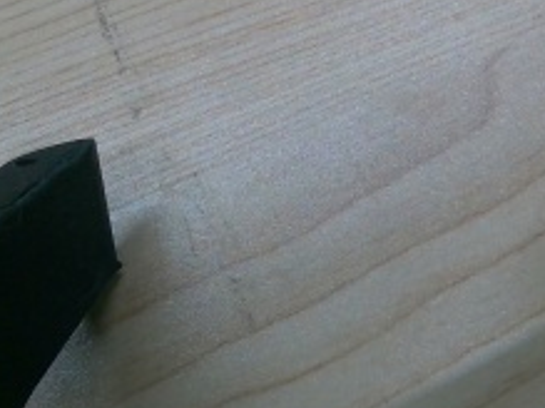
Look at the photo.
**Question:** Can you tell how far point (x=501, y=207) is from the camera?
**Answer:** 9.6 centimeters

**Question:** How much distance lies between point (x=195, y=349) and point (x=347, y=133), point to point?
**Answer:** 4.8 centimeters

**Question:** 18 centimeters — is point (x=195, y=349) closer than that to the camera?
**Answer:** yes

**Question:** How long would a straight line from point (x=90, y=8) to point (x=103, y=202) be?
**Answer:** 5.4 centimeters

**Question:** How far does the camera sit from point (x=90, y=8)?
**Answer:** 11.8 centimeters

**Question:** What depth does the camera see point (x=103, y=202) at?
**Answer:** 8.6 centimeters

